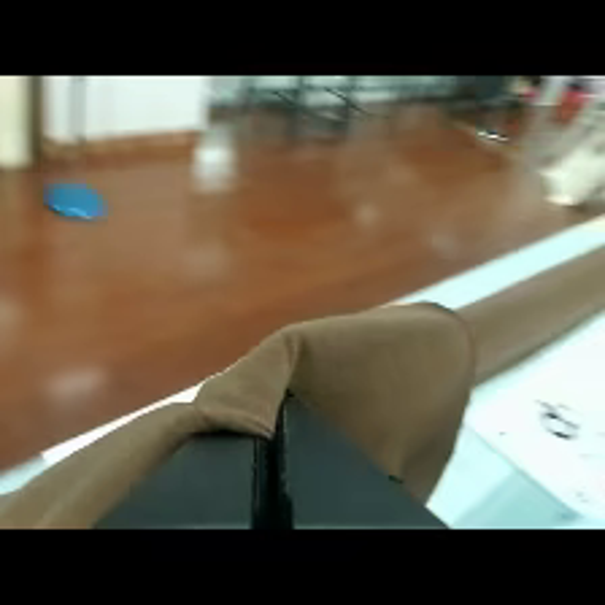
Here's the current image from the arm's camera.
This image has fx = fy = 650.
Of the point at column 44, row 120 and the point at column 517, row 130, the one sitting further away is the point at column 517, row 130.
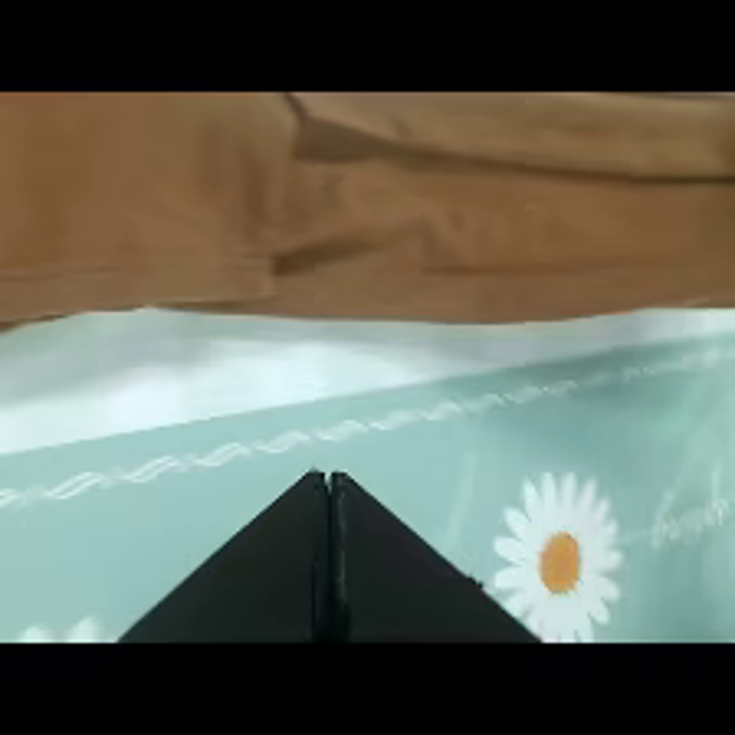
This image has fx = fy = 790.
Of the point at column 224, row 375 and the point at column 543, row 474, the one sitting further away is the point at column 543, row 474.
